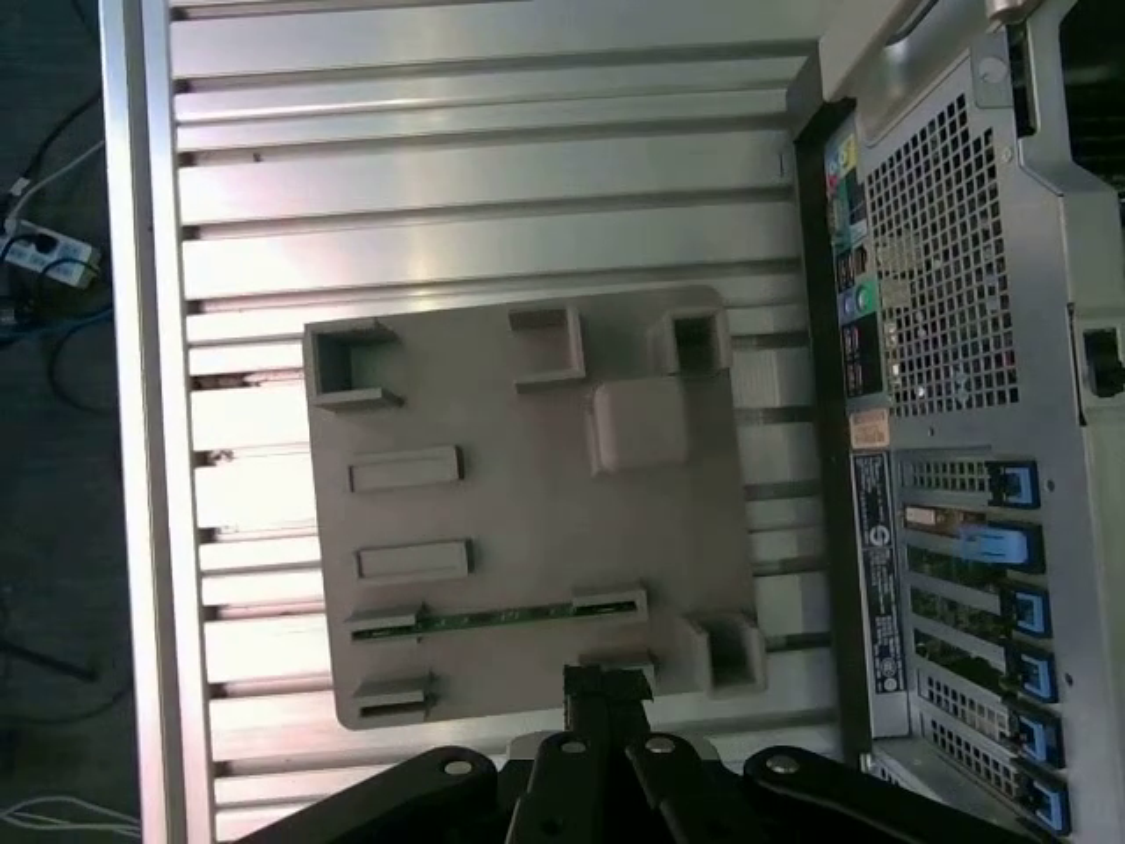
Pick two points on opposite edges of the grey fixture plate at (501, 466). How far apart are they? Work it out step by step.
Actual size ~ 21.4 cm
Opposite edges: (320, 527), (740, 486)
Size in pixels = sqrt((740 - 320)**2 + (527 - 486)**2) = 422 px
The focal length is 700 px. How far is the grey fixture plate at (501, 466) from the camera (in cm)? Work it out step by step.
Distance from the camera = focal length * actual size / size in pixels = 700 * 21.4 / 422 = 35.5 cm
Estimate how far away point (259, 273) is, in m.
0.363
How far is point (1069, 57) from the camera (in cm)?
34.1
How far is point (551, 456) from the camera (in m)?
0.354
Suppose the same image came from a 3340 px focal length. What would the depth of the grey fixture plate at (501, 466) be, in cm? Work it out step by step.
Distance from the camera = focal length * actual size / size in pixels = 3340 * 21.4 / 422 = 169.4 cm
